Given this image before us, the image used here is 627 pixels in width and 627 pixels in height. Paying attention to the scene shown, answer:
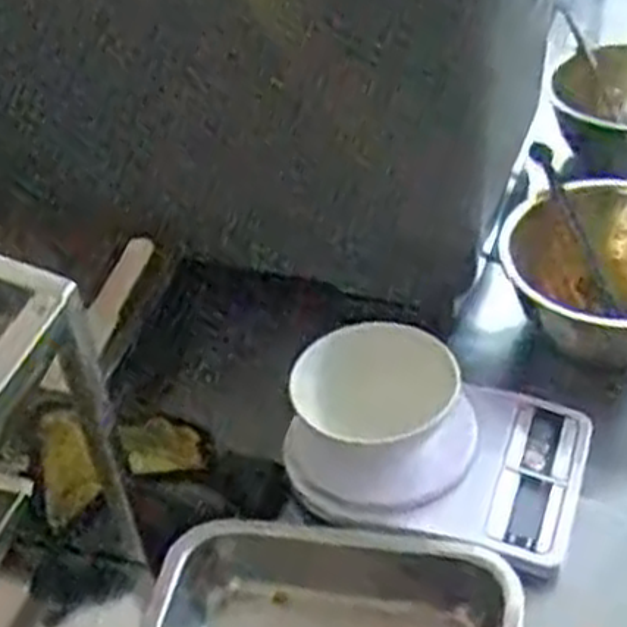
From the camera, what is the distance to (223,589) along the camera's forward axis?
0.633 metres

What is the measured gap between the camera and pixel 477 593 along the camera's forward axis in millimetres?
614

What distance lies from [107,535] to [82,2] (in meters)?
0.367

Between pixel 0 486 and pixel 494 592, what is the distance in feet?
1.029

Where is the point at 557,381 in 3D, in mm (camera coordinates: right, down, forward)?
(183, 50, 778)

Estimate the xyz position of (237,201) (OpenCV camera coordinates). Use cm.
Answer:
(-6.0, -8.8, 85.5)

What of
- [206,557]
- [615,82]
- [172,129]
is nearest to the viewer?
[206,557]

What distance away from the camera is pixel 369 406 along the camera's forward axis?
2.195 feet

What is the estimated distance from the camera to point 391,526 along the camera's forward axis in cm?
65.3

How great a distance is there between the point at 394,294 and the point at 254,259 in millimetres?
127

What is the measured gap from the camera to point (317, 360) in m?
0.671

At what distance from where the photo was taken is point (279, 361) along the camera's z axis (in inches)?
34.54

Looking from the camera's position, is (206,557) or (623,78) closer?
(206,557)

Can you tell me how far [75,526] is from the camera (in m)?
0.659

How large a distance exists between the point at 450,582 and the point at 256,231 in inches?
14.09

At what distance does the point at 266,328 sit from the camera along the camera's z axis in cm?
86.6

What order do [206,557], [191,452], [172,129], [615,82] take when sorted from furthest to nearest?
1. [615,82]
2. [172,129]
3. [191,452]
4. [206,557]

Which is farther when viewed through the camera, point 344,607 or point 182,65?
point 182,65

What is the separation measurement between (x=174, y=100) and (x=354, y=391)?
27.9 centimetres

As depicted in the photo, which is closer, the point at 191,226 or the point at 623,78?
the point at 191,226

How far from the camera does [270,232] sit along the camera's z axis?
33.88 inches

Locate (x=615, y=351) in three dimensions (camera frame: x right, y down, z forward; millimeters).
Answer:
(221, 28, 758)

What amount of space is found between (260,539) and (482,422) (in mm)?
183
